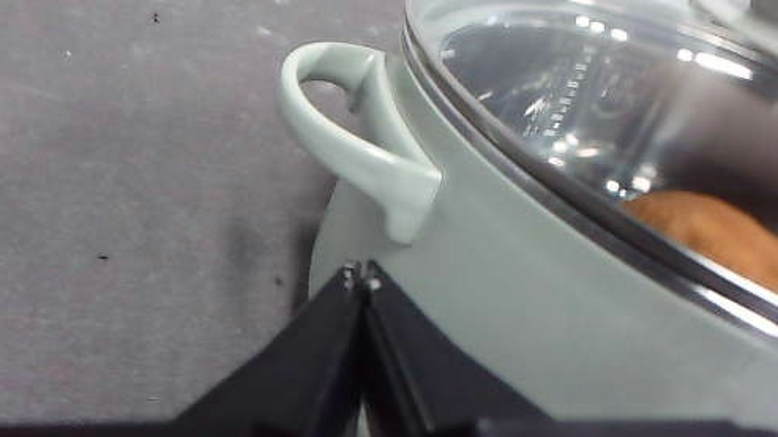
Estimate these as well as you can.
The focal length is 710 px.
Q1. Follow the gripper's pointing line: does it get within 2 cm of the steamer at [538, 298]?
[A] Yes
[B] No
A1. [B] No

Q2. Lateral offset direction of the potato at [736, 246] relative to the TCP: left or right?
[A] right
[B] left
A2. [A] right

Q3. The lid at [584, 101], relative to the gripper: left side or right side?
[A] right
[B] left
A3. [A] right

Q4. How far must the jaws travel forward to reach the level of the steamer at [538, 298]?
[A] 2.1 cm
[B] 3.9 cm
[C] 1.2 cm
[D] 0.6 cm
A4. [B] 3.9 cm

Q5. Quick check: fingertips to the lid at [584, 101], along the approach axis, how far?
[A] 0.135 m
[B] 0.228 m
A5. [B] 0.228 m

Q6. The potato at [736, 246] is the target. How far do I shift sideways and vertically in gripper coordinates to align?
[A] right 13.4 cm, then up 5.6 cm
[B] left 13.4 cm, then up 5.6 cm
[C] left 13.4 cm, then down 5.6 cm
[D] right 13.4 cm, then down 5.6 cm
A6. [D] right 13.4 cm, then down 5.6 cm

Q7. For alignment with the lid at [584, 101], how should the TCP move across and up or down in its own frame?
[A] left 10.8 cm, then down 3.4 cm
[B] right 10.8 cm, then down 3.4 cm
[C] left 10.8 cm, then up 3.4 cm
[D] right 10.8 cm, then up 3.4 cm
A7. [B] right 10.8 cm, then down 3.4 cm

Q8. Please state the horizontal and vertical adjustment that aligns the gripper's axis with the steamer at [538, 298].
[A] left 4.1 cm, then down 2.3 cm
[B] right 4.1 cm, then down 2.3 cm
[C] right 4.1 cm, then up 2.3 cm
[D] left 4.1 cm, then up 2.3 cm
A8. [B] right 4.1 cm, then down 2.3 cm

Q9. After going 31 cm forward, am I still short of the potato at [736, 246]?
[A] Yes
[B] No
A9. [B] No

